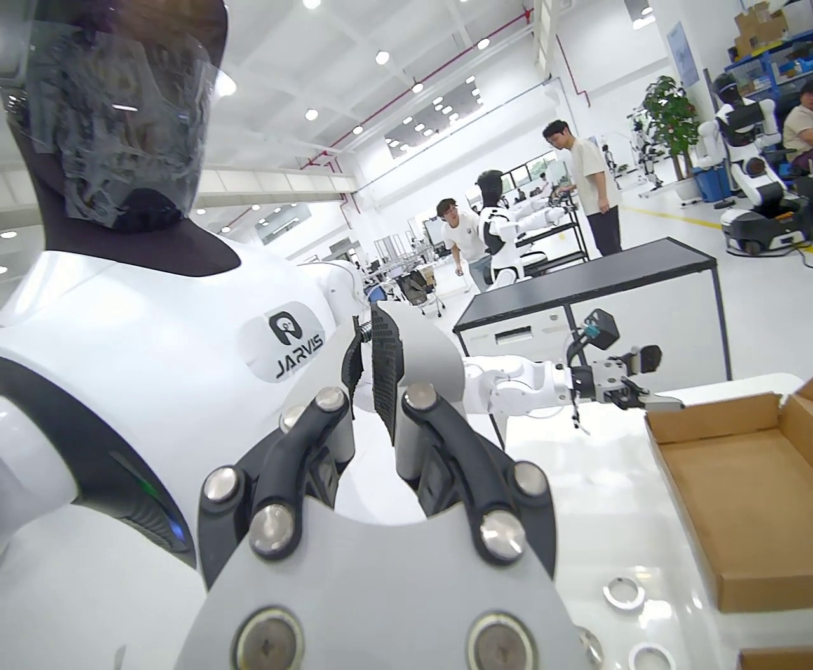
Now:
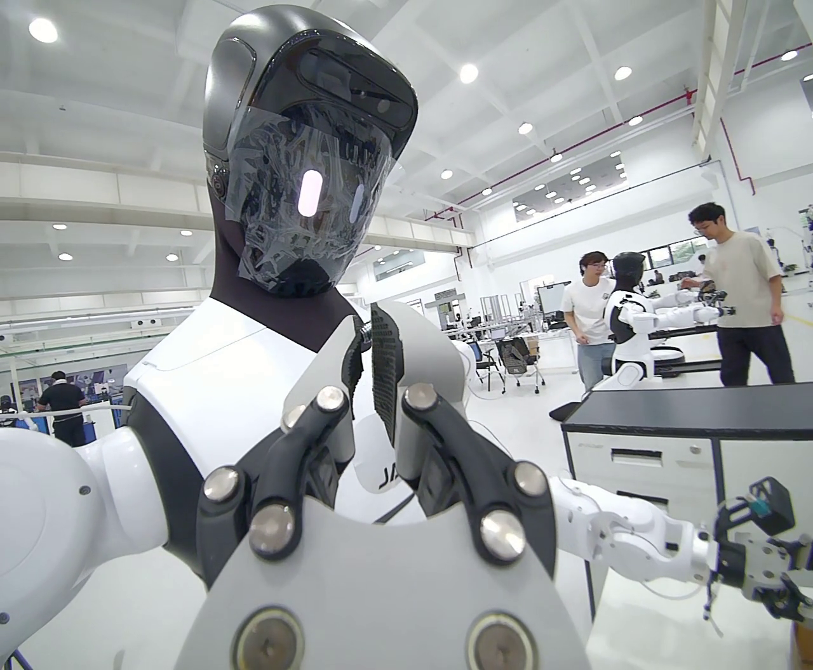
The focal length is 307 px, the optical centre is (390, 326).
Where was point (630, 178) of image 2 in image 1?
[486, 103]
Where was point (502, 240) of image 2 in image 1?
[382, 180]
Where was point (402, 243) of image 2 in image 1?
[281, 198]
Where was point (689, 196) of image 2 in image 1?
[537, 115]
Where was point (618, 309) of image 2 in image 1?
[488, 224]
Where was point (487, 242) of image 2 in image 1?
[369, 184]
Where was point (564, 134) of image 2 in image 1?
[421, 61]
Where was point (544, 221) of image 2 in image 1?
[418, 155]
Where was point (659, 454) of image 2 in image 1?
[529, 328]
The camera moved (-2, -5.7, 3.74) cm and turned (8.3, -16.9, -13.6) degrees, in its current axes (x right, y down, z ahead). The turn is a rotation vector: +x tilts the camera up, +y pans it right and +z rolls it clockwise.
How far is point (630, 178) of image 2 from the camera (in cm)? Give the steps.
Match in image 1: (486, 103)
Lens distortion: too large to triangulate
Depth ≈ 456.6 cm
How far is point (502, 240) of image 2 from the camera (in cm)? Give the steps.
Match in image 1: (382, 180)
Lens distortion: small
Corrected for the turn = (382, 180) rotated by (-8.3, 16.9, 13.6) degrees = (502, 238)
Shift in y = 238 - 240 = -2 px, too small to triangulate
Depth ≈ 618.6 cm
